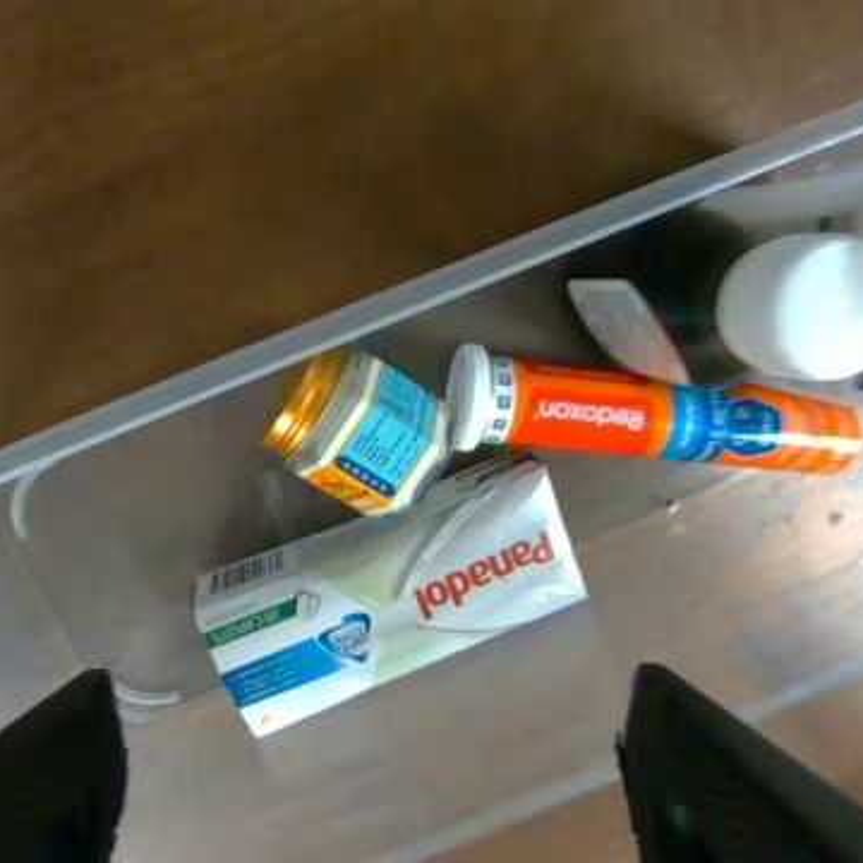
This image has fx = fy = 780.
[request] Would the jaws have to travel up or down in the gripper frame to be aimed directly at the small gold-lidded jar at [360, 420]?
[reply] Down.
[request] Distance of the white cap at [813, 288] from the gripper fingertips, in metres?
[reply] 0.123 m.
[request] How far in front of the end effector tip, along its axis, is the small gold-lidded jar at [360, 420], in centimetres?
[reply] 13.6 cm.
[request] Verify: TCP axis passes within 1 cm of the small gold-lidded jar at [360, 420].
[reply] Nope.
